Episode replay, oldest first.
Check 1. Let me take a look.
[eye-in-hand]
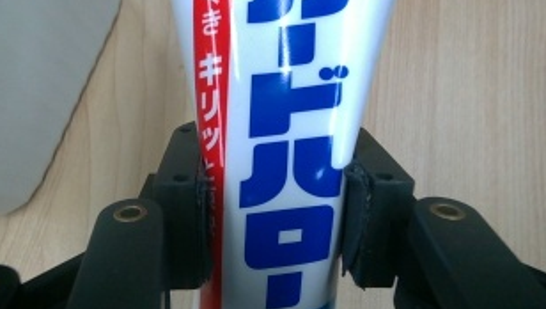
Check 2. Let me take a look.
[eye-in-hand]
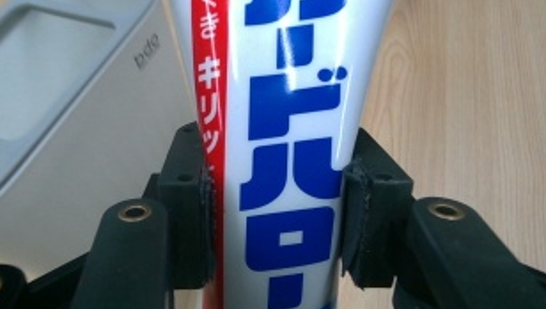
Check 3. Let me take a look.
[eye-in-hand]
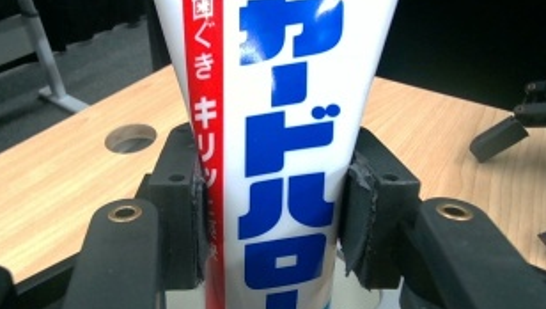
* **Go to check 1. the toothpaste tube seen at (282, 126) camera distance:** 8.1 centimetres
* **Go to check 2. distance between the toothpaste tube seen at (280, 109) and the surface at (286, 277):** 4.0 centimetres
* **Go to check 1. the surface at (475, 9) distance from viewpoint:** 20.1 centimetres
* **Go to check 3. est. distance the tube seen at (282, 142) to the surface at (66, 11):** 239.9 centimetres
